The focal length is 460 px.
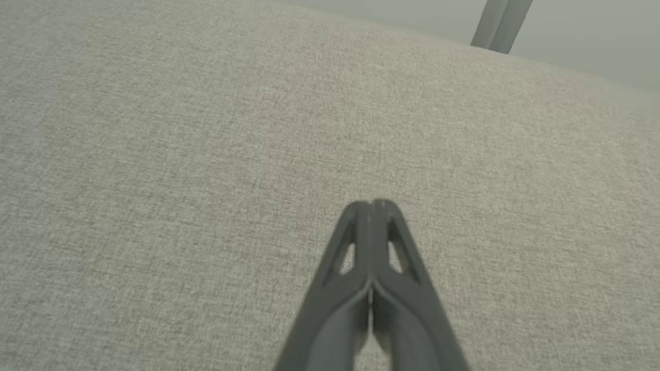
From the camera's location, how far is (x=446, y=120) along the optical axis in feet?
0.931

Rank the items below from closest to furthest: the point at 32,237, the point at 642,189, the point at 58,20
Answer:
the point at 32,237
the point at 642,189
the point at 58,20

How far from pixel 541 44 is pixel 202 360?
29.04 inches

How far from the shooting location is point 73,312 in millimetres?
162

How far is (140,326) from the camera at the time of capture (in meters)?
0.162

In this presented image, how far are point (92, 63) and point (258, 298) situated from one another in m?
0.184

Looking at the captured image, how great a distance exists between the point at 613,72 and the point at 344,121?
66.8 centimetres

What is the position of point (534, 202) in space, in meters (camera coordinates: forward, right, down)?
(0.237, 0.109, 0.009)

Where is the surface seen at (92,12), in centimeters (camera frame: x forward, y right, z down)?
(32.4, -16.2, -12.0)

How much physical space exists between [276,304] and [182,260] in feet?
0.135

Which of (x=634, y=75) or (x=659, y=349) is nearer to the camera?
(x=659, y=349)

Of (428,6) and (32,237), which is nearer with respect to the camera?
(32,237)

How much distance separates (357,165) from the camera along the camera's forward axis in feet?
0.780

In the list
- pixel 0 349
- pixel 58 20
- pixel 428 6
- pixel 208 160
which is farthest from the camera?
pixel 428 6

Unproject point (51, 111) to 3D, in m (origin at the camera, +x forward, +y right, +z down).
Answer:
(0.235, -0.137, -0.037)

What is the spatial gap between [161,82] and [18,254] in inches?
4.97

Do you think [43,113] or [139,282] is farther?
[43,113]

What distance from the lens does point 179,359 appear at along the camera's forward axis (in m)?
0.156

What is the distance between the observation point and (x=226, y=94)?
0.875ft

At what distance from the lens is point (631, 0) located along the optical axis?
0.654 metres

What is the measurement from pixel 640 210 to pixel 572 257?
0.235 feet

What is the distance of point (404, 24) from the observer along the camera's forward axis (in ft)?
2.319

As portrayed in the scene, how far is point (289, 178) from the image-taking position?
222mm
